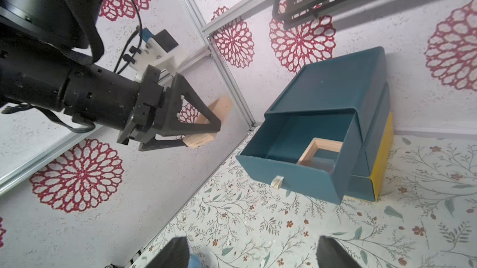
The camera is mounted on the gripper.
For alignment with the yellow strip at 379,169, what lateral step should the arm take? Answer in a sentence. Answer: The left-right offset of the yellow strip at 379,169 with respect to the end effector is 0.261 m to the right.
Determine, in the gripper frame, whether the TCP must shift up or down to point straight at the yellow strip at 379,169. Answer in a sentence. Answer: In the tool frame, pointing straight at the yellow strip at 379,169 requires the gripper to move down.
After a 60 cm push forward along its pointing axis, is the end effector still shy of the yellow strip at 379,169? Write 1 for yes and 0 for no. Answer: 0
